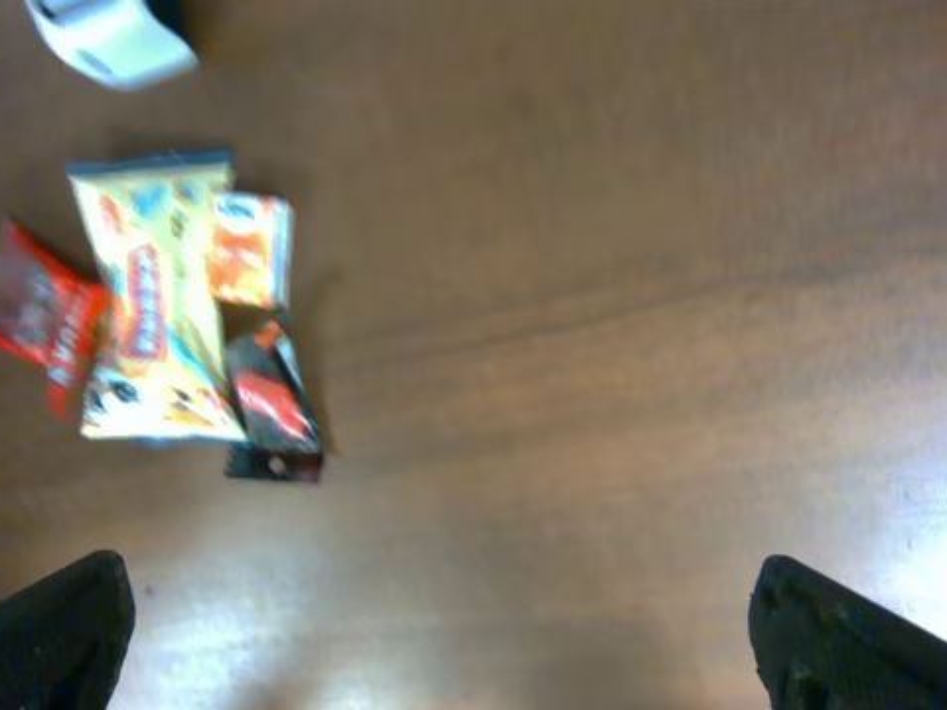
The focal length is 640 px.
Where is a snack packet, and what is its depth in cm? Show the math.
Position in the image: (143, 198)
Opposite edges: (149, 158), (159, 438)
Span in the image = √((159 − 149)² + (438 − 158)²) = 280 px
Actual span ≈ 21.2 cm
Distance = focal length × actual span / span in the image = 640 × 21.2 / 280 = 48.5 cm
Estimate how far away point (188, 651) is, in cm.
55.6
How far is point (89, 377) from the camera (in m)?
0.52
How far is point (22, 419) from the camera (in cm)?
59.3
